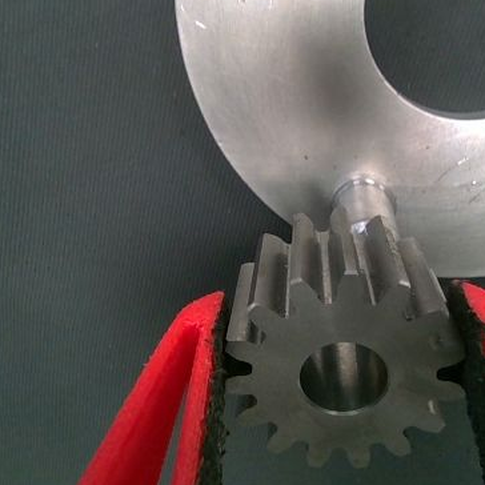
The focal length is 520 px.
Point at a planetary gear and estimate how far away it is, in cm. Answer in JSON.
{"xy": [344, 333], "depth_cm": 8.3}
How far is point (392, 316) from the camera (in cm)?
8.2
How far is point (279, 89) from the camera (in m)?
0.124
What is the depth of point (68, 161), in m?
0.142
